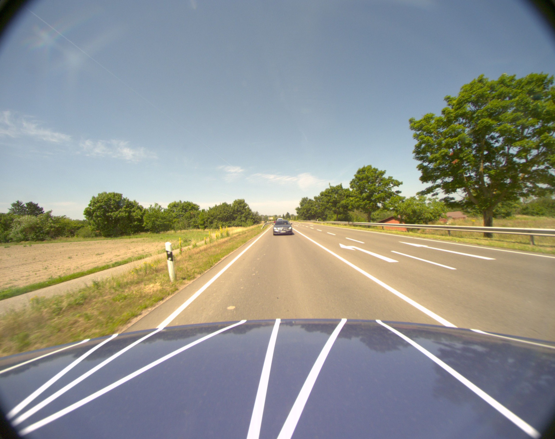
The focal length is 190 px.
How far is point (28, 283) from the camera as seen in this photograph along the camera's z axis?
35.9ft

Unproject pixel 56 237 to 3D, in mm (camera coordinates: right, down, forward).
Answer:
(-54436, 3940, 47800)

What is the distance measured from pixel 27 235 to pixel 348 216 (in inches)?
3006

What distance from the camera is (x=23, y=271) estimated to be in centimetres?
1401

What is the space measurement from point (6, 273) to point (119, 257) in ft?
20.0

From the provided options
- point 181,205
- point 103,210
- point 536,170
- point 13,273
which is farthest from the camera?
point 181,205

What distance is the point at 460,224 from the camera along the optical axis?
1070 inches

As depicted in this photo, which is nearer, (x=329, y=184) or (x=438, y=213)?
(x=438, y=213)

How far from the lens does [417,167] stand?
15186 mm

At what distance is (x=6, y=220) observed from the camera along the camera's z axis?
4596cm

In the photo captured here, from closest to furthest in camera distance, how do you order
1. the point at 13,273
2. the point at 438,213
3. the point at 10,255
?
the point at 13,273
the point at 10,255
the point at 438,213

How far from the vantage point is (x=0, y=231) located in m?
46.8

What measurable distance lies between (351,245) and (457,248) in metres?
4.68

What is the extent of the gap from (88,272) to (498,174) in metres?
24.7

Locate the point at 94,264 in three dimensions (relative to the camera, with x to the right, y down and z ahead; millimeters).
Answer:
(-14352, 3352, 15204)

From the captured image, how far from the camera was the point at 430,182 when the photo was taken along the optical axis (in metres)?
13.3

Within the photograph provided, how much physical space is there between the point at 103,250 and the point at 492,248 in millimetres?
34993

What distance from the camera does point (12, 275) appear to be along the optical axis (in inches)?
502

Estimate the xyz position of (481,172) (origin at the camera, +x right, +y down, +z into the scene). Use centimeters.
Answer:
(1273, -311, 1223)

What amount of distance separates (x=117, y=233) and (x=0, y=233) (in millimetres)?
25639

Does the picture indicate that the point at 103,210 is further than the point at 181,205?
No

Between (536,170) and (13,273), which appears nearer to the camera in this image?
(536,170)

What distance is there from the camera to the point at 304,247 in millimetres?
11220
